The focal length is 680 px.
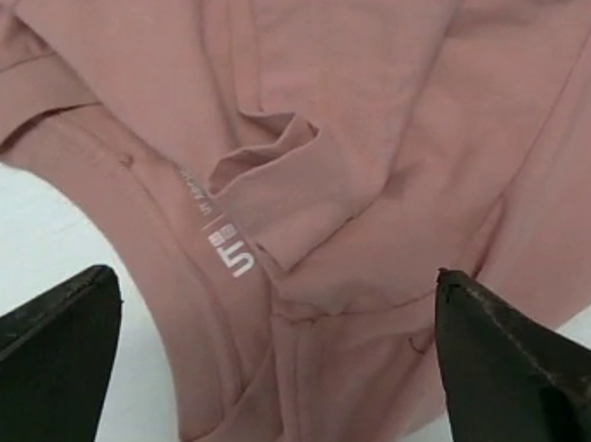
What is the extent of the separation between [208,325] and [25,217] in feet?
0.29

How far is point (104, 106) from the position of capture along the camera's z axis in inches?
9.92

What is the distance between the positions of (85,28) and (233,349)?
13.6cm

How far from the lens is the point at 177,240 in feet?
0.91

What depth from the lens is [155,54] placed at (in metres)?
0.25

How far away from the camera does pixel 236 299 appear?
27.6cm

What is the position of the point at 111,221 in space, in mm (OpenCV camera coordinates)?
(-75, 0, 280)

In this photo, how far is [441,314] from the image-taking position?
0.470 ft

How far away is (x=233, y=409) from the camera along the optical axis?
0.28 meters

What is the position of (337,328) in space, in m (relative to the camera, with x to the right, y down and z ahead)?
(0.016, 0.042, 0.271)

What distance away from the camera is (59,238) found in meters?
0.28

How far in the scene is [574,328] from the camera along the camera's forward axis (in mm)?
277

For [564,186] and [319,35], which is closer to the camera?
[319,35]

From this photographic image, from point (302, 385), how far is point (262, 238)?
0.07m

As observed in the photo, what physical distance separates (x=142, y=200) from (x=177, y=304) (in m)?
0.04

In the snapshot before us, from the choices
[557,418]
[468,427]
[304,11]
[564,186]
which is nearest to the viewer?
[557,418]

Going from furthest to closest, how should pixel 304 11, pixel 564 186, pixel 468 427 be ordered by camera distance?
pixel 564 186
pixel 304 11
pixel 468 427

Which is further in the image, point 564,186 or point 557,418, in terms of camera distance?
point 564,186

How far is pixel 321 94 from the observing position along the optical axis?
0.25 metres

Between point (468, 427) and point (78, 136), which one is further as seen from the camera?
point (78, 136)

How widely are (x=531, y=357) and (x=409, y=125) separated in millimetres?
178

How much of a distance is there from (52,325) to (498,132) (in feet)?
0.64

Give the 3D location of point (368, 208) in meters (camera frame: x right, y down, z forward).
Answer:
(0.028, -0.005, 0.261)
